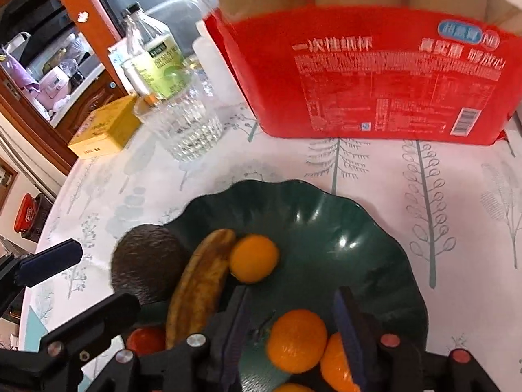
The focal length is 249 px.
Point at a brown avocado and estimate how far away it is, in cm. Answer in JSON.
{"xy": [149, 263], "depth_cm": 15.2}
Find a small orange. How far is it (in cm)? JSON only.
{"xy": [253, 258], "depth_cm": 17.2}
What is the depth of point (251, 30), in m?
0.13
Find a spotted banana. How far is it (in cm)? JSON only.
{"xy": [197, 294], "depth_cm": 16.0}
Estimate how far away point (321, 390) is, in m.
0.14
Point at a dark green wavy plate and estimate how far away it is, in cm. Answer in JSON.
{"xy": [332, 224], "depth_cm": 18.5}
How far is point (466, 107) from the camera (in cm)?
16.1
